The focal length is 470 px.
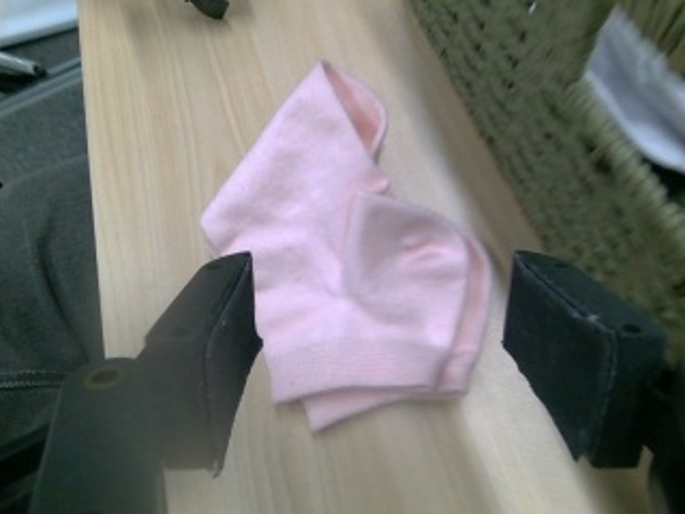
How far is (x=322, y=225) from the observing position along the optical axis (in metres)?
0.213

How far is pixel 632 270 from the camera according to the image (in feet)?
0.449

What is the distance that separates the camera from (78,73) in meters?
1.280

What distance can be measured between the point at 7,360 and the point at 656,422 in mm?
350

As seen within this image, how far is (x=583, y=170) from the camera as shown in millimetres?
142

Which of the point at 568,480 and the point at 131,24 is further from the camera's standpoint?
the point at 131,24

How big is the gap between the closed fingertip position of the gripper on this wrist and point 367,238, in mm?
95

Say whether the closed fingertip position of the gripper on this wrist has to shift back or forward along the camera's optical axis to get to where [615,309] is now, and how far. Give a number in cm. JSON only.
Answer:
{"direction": "back", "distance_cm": 3.6}

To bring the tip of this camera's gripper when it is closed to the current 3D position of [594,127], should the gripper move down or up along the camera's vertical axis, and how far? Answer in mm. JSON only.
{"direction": "up", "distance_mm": 43}

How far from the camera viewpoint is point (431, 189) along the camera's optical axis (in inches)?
8.29

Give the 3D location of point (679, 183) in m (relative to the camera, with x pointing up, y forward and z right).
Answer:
(0.029, 0.183, 0.133)

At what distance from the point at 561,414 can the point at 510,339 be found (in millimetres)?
23

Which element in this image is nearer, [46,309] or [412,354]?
[412,354]

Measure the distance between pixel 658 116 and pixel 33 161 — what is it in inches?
54.35

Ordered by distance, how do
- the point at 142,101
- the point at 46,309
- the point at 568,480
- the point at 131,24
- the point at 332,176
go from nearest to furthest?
the point at 568,480 < the point at 332,176 < the point at 142,101 < the point at 131,24 < the point at 46,309

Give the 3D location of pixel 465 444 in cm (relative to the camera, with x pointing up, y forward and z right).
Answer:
(-6.8, 16.9, 4.5)

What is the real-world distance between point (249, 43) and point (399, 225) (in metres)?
0.149

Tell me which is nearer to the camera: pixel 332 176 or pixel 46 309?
pixel 332 176

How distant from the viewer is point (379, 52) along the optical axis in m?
0.248

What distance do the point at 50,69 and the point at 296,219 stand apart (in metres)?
1.458

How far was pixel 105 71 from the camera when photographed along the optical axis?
0.919ft

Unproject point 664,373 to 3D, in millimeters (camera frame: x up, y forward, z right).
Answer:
(-18, 70, 48)

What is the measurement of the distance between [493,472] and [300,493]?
0.231ft

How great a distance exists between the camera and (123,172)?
0.807 ft

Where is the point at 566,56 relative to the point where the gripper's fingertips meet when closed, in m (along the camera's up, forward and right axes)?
(0.063, 0.018, 0.055)

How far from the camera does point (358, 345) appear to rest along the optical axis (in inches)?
7.40

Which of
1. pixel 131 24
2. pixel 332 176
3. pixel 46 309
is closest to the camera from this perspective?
pixel 332 176
